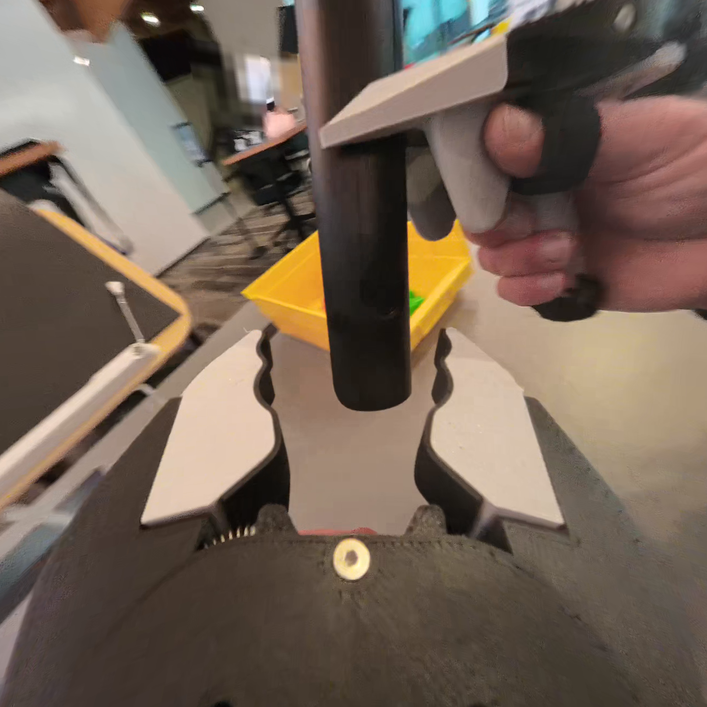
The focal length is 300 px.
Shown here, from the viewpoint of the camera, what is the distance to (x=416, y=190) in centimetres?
15.1

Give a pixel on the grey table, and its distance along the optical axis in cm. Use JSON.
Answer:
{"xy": [573, 382], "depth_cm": 29.1}

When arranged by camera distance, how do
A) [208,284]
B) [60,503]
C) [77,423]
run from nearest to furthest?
[77,423], [60,503], [208,284]

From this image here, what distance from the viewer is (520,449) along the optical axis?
0.235 ft

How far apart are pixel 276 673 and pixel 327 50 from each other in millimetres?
163

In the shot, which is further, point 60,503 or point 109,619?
point 60,503

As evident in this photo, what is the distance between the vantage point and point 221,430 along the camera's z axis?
7.7cm

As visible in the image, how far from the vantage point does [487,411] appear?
0.271ft

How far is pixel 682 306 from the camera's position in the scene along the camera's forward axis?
14.4 cm

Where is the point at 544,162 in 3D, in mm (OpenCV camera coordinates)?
(70, -70, 109)

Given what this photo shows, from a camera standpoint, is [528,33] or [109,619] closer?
[109,619]

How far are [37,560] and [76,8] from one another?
24.422 ft

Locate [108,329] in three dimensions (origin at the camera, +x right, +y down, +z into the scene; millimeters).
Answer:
(-254, -25, 307)

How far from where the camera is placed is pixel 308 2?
0.342ft

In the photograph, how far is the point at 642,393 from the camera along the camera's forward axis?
0.26 m

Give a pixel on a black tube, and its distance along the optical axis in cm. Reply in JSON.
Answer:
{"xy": [363, 267], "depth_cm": 12.6}

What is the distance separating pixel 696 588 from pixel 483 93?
291mm

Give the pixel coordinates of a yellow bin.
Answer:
(291, 298)

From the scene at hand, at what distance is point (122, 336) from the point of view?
30.8 cm

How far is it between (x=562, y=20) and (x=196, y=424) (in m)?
0.16
